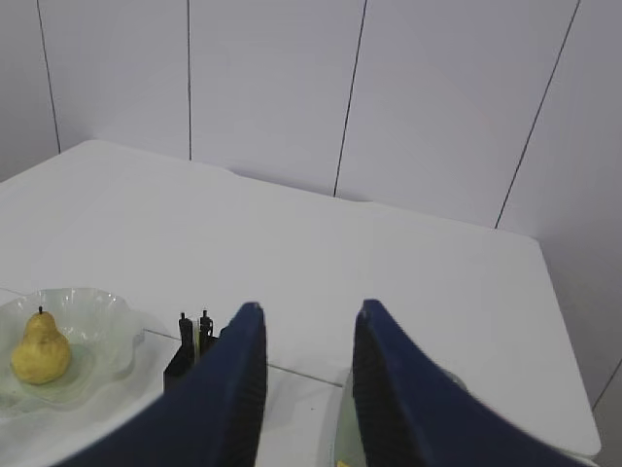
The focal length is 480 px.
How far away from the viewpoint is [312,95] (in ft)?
3.544

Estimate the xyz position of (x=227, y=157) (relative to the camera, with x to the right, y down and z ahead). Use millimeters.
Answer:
(-218, -149, 1225)

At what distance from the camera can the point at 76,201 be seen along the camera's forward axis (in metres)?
1.032

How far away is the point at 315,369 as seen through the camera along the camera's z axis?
702 mm

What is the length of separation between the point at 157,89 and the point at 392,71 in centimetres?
57.5

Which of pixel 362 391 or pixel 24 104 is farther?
pixel 24 104

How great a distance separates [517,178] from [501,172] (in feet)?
0.118

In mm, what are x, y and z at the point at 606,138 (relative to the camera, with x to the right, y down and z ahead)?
(589, -153, 963)

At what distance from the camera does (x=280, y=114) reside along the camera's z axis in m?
1.125

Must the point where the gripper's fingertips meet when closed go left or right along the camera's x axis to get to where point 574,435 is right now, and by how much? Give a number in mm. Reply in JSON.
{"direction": "right", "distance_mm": 354}

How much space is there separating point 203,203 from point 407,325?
0.539 m

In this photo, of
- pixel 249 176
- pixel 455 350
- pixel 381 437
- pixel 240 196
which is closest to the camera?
pixel 381 437

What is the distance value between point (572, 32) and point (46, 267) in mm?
1042

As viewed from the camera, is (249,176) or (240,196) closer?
(240,196)

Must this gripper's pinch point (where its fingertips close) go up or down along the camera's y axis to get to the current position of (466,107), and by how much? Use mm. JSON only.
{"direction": "up", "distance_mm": 251}

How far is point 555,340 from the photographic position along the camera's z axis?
0.810 m

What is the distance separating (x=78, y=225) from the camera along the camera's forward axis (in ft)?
3.139

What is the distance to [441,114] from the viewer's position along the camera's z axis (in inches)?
40.29

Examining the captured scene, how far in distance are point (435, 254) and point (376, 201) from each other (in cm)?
22.9

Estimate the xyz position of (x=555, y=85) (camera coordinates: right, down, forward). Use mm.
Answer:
(476, -255, 944)

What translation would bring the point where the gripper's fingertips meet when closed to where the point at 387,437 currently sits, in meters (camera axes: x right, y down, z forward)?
(0.014, 0.014, -0.037)

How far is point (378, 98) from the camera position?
104.3cm

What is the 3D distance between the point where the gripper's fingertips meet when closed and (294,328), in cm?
66.9

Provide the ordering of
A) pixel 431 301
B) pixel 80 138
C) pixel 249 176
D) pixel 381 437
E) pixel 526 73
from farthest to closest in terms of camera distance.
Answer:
pixel 80 138, pixel 249 176, pixel 526 73, pixel 431 301, pixel 381 437

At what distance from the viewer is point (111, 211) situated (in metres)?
1.016

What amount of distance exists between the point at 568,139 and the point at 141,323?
0.880 m

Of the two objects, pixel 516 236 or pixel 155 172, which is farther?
pixel 155 172
